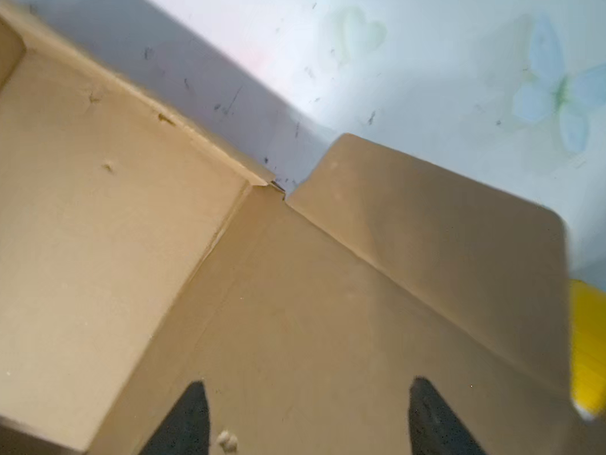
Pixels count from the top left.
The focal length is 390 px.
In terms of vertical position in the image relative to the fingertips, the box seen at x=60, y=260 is further up.
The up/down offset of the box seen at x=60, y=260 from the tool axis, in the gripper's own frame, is 68 millimeters down.
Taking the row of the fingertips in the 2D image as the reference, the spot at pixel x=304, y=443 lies below it.
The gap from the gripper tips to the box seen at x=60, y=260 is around 219 millimeters.
